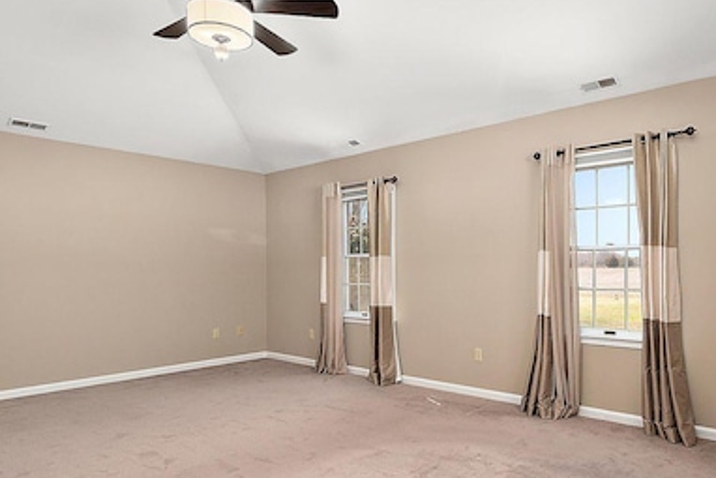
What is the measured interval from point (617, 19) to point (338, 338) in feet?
13.6

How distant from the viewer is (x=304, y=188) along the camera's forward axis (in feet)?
21.1

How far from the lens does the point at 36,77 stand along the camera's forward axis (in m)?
4.63

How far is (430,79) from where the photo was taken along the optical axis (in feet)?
14.0

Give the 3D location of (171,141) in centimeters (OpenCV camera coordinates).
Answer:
(-215, -111, 589)

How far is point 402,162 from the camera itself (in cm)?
531

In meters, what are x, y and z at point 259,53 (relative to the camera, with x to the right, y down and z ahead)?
(-0.89, -1.71, 4.71)

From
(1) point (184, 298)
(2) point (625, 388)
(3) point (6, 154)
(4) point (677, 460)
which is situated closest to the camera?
(4) point (677, 460)

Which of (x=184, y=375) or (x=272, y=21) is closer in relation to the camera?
(x=272, y=21)

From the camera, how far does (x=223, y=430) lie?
3.71 metres

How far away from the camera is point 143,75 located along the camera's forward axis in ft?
16.3

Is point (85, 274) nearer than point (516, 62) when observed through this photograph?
No

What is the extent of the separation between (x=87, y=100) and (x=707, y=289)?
18.6 feet

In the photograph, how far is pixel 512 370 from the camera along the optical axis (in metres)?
4.26

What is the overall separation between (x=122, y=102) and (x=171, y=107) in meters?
0.46

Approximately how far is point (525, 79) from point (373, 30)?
4.22ft

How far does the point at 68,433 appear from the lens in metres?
3.74

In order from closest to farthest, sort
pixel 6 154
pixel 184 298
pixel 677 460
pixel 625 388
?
1. pixel 677 460
2. pixel 625 388
3. pixel 6 154
4. pixel 184 298

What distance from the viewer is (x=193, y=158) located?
628 cm

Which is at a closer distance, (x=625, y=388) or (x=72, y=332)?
(x=625, y=388)

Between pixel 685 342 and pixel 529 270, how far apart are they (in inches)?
51.4

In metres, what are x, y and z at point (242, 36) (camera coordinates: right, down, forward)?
(-0.64, -1.15, 2.90)

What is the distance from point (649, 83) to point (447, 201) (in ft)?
6.52
